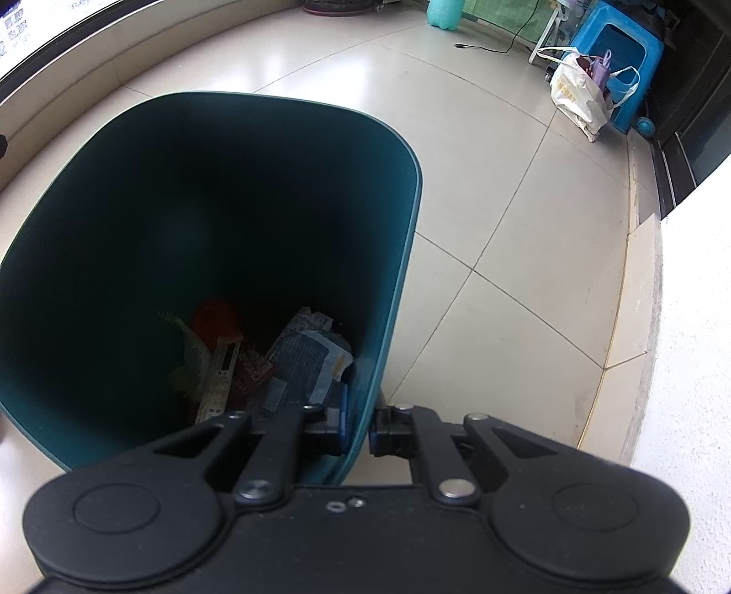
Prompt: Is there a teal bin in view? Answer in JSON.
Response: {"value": true}

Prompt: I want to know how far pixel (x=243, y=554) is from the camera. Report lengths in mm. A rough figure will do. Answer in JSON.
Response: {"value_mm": 39}

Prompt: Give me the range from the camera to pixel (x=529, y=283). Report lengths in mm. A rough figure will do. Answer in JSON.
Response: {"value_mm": 501}

